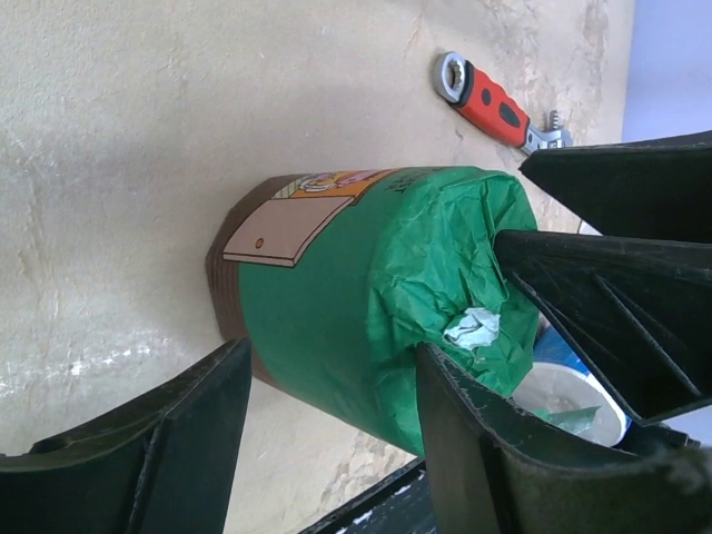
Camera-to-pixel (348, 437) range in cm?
Close to 32.0 centimetres.
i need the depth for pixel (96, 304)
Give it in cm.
It's about 19.3 centimetres away.
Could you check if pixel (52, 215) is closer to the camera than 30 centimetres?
yes
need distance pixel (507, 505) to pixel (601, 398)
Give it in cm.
I'd say 42.2 centimetres.
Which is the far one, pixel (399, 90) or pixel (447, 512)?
My answer is pixel (399, 90).
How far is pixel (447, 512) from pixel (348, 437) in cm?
23.3 centimetres
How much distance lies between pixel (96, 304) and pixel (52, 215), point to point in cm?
Straight line: 3.8 centimetres.
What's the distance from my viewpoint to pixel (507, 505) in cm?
6.1 centimetres.
